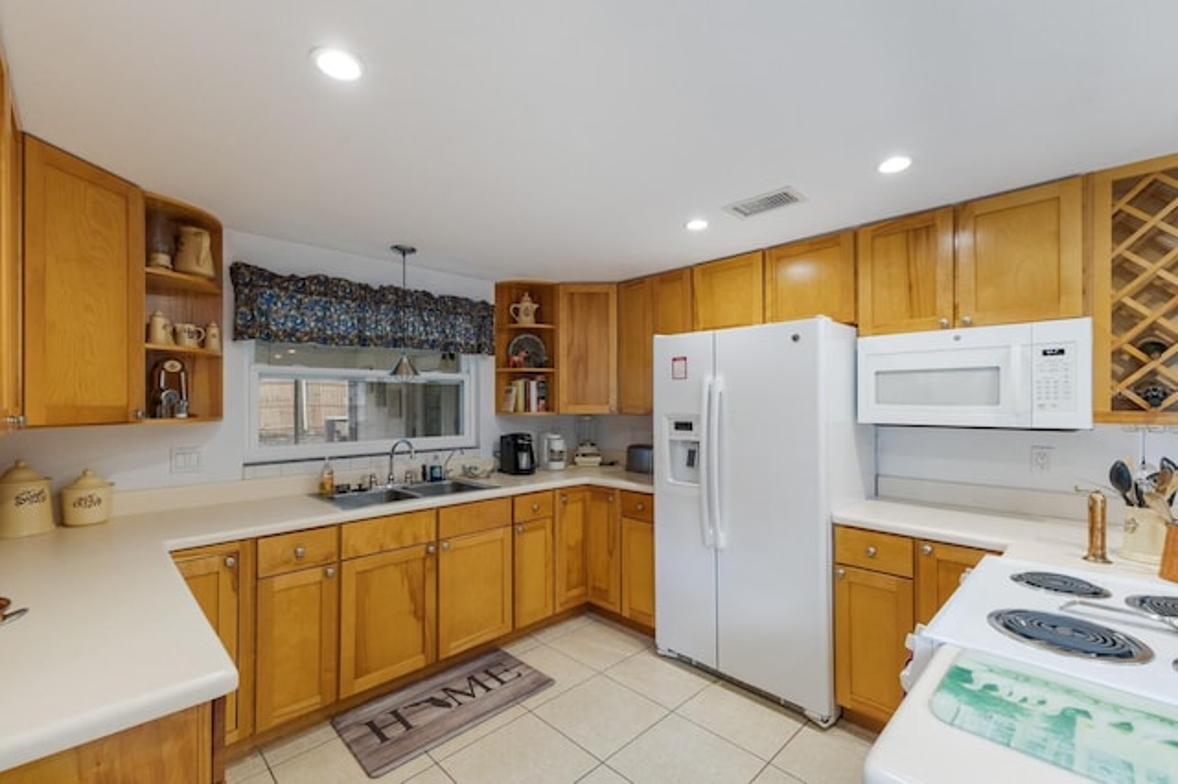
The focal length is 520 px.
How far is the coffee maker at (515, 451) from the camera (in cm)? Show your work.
Endpoints: (517, 432), (517, 475)
Actual size ~ 28.3 cm
Apparent size = 475 - 432 = 43 px
Depth = focal length * actual size / apparent size = 520 * 28.3 / 43 = 342.2 cm
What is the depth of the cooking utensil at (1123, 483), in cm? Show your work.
Endpoints: (1114, 461), (1140, 506)
Actual size ~ 17.2 cm
Apparent size = sqrt((1140 - 1114)**2 + (506 - 461)**2) = 52 px
Depth = focal length * actual size / apparent size = 520 * 17.2 / 52 = 172.0 cm
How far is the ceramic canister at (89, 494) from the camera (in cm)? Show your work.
Endpoints: (86, 469), (86, 526)
Actual size ~ 22.3 cm
Apparent size = 526 - 469 = 57 px
Depth = focal length * actual size / apparent size = 520 * 22.3 / 57 = 203.4 cm
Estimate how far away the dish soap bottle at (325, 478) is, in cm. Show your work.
Endpoints: (326, 459), (326, 496)
Actual size ~ 19.5 cm
Apparent size = 496 - 459 = 37 px
Depth = focal length * actual size / apparent size = 520 * 19.5 / 37 = 274.1 cm
